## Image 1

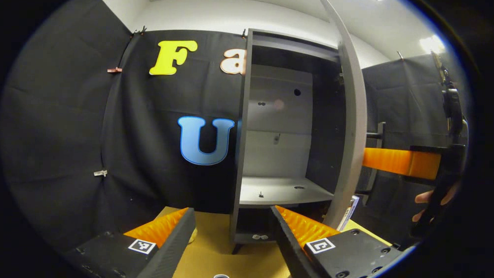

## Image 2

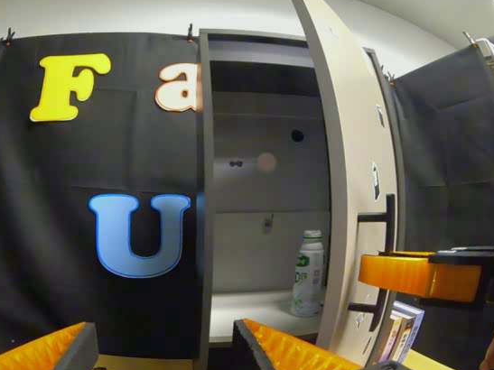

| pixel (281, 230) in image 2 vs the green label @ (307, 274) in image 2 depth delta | 0.232 m |
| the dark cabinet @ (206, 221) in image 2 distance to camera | 0.439 m |
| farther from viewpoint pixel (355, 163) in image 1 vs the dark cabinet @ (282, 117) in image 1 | The dark cabinet @ (282, 117) in image 1 |
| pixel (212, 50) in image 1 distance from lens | 0.858 m |
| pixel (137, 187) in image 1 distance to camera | 0.774 m |
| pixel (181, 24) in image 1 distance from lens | 0.819 m |
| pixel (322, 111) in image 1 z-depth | 0.667 m |
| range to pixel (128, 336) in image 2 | 0.770 m |
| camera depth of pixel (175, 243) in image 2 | 0.844 m |
